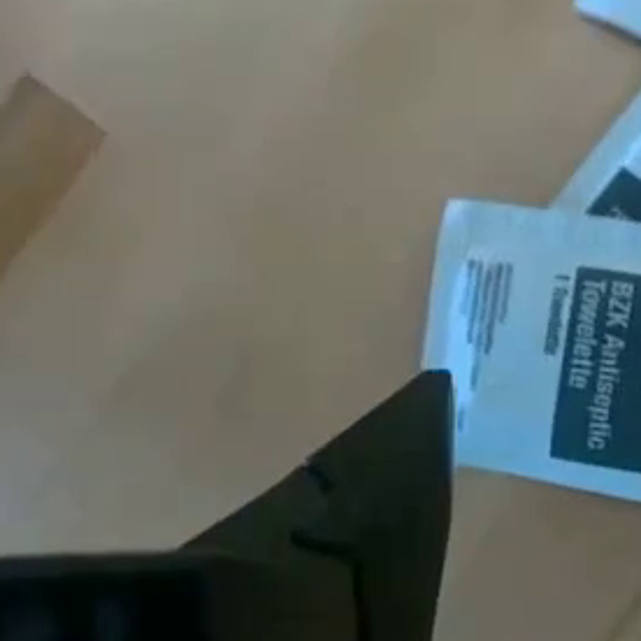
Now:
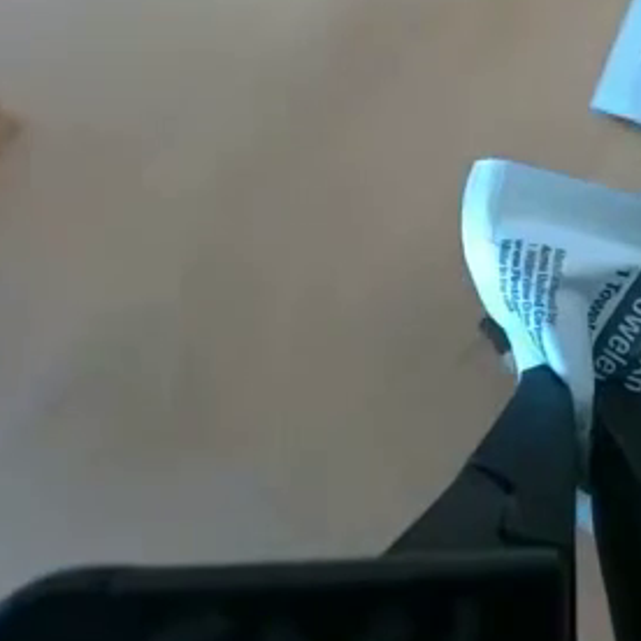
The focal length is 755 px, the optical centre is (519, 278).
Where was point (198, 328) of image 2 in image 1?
[255, 304]
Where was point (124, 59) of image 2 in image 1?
[189, 69]
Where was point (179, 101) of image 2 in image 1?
[237, 102]
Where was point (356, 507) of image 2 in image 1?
hidden
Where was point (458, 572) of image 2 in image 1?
on the gripper
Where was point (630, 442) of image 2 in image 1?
on the gripper
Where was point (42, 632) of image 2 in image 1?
on the gripper
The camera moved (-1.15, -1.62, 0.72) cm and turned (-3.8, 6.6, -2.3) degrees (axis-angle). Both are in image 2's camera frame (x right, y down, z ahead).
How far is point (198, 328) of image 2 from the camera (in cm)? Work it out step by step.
In image 1: (255, 304)
Lens distortion: small
With the camera's turn undone = (255, 304) rotated by (3.8, -6.6, 2.3) degrees = (153, 241)
Disparity in y = 241 - 328 = -87 px
Pixels from centre = 241 - 278 = -37 px
Depth = (focal length × move down - pixels from centre × move ahead) / disparity = (755 × (-1.62) - (-37) × 0.72) / (-87) = (-1223.1 - (-26.64)) / (-87) = -1196.46 / (-87) = 13.8 cm
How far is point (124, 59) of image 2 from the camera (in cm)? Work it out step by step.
In image 1: (189, 69)
Lens distortion: small
With the camera's turn undone = (189, 69) rotated by (3.8, -6.6, 2.3) degrees = (81, -17)
Disparity in y = -17 - 59 = -76 px
Pixels from centre = -17 - 278 = -295 px
Depth = (focal length × move down - pixels from centre × move ahead) / disparity = (755 × (-1.62) - (-295) × 0.72) / (-76) = (-1223.1 - (-212.4)) / (-76) = -1010.7 / (-76) = 13.3 cm
